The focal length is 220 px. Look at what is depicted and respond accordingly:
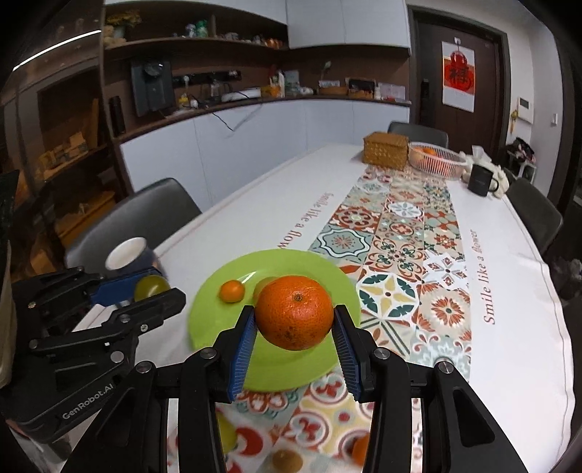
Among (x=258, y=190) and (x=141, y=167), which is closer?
(x=258, y=190)

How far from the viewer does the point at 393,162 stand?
69.7 centimetres

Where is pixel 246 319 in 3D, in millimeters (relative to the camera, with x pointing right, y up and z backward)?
(-23, -33, -103)

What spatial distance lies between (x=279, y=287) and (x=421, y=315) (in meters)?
0.246

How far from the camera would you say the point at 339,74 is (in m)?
1.554

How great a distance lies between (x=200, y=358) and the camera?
0.240 ft

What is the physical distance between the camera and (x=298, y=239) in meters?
0.413

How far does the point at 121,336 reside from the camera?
78mm

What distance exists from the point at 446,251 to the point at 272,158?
4.536ft

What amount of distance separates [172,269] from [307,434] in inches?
13.55

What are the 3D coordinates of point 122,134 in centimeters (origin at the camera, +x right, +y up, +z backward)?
(-84.6, 57.4, -74.8)

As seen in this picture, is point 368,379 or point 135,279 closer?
point 368,379

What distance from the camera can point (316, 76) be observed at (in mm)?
1658

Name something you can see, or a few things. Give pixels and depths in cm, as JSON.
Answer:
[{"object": "orange", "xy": [294, 316], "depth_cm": 10.4}]

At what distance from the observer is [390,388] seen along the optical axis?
0.058m

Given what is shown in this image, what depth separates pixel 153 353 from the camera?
236mm

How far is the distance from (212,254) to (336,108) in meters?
1.736

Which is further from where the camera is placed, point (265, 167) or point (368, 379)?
point (265, 167)
